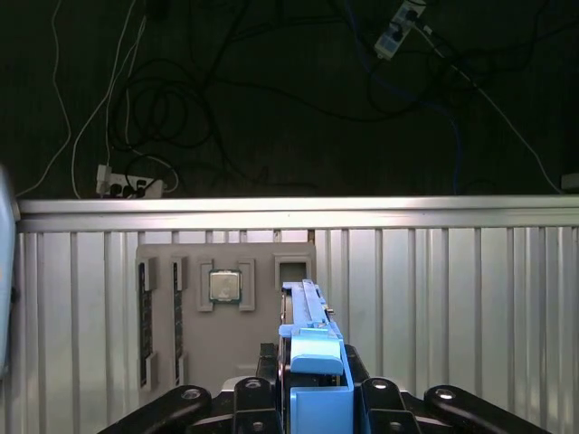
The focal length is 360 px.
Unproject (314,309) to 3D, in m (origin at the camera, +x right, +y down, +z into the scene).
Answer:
(0.012, 0.041, 0.168)

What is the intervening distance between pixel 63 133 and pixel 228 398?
1448 mm

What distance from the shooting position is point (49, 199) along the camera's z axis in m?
0.418

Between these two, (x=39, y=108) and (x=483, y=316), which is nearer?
(x=483, y=316)

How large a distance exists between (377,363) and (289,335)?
32.6cm

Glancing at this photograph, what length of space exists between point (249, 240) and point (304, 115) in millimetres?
942

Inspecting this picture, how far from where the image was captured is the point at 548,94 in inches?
50.15

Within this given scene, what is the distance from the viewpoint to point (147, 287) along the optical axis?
390mm

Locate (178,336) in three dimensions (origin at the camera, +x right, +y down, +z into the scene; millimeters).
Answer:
(-126, 131, 405)

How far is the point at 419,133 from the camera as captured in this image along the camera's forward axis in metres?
1.274

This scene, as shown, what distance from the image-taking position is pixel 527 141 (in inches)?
50.35

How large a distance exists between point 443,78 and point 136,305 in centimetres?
127.7

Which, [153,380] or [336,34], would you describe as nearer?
[153,380]

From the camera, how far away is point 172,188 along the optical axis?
4.149 ft

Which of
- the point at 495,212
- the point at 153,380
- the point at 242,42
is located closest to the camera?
the point at 153,380

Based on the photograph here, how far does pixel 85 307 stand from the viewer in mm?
419

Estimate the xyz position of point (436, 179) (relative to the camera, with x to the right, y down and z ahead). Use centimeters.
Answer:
(52.8, -15.2, 128.0)

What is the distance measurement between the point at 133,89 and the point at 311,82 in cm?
63.4

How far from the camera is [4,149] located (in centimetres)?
126.1

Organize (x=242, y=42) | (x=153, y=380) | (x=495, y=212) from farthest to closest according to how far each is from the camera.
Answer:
1. (x=242, y=42)
2. (x=495, y=212)
3. (x=153, y=380)

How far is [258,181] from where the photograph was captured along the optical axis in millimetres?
1266

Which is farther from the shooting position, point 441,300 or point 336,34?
point 336,34

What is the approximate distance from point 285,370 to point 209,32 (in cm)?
137.2
